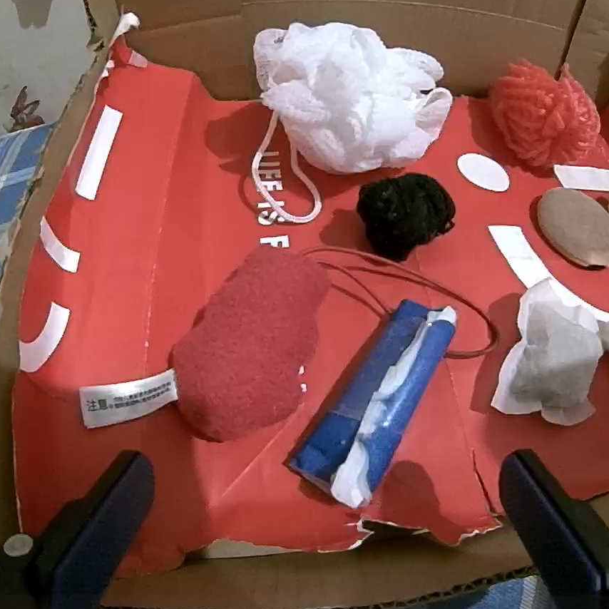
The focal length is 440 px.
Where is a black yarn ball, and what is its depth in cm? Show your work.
Position in the image: (403, 215)
Endpoints: (394, 177), (419, 246)
Size in the image = sqrt((419 - 394)^2 + (246 - 177)^2) = 73 px
True size: about 3.0 cm
Depth = focal length * true size / size in the image = 440 * 3.0 / 73 = 18.1 cm
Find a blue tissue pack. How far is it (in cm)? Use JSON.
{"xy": [375, 400], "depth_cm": 14.1}
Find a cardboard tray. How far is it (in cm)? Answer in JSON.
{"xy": [468, 1], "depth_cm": 19.2}
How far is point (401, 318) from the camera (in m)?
0.160
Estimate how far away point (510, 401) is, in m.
0.152
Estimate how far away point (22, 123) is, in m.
0.925
